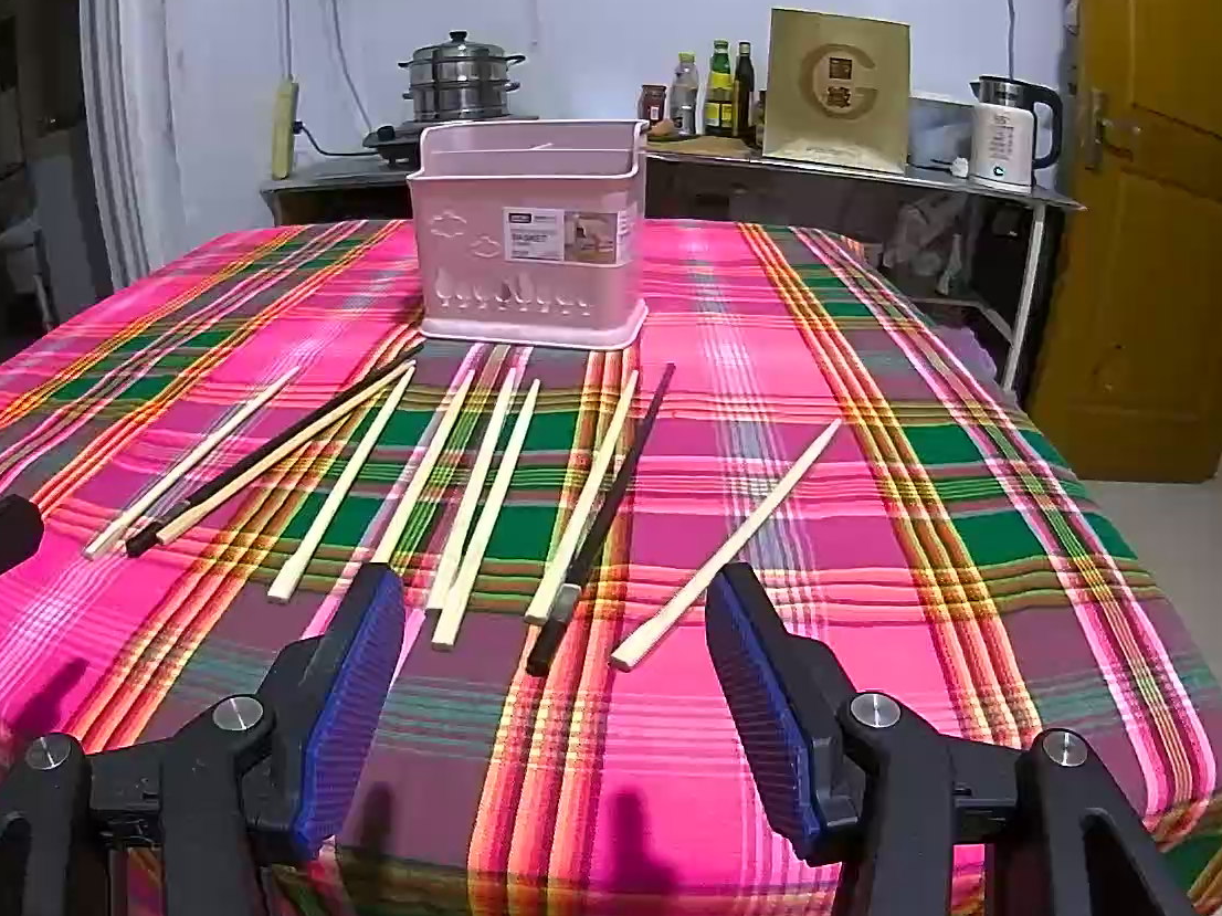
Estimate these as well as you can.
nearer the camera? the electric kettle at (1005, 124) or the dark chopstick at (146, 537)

The dark chopstick

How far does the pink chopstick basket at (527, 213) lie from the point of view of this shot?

40.3 cm

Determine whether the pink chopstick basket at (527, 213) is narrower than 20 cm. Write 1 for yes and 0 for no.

1

